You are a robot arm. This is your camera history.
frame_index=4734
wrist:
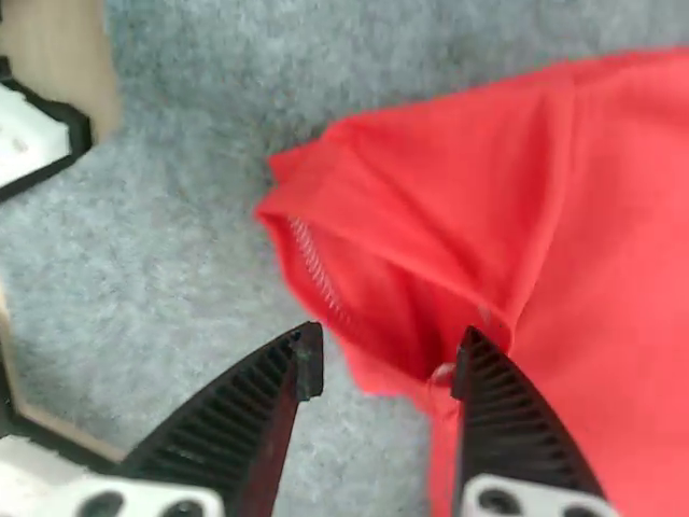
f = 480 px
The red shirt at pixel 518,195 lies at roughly sixteen centimetres from the camera.
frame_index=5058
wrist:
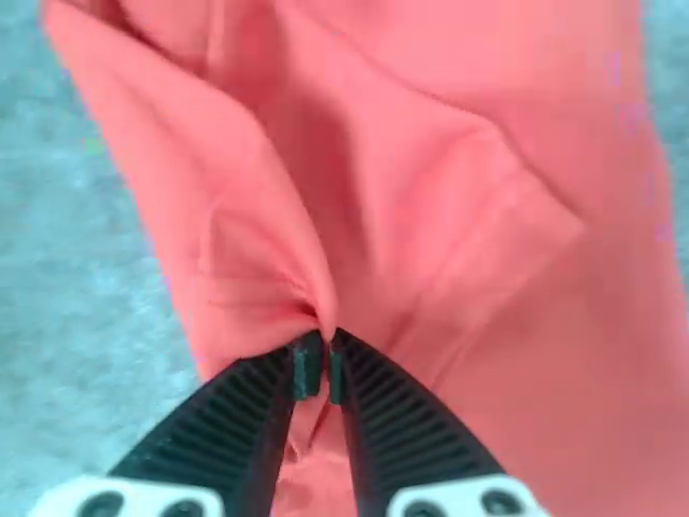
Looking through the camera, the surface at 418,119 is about twelve centimetres away.
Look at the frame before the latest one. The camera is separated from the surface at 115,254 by eighteen centimetres.
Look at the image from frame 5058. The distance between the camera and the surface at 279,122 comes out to twelve centimetres.
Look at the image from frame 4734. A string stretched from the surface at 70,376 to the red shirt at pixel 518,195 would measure twenty centimetres.
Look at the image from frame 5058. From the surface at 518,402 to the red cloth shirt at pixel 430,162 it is eight centimetres.
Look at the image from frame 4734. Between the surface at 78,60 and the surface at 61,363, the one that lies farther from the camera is the surface at 61,363.
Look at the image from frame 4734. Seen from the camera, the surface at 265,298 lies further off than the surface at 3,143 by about four centimetres.
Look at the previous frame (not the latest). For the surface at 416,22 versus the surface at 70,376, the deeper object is the surface at 70,376.
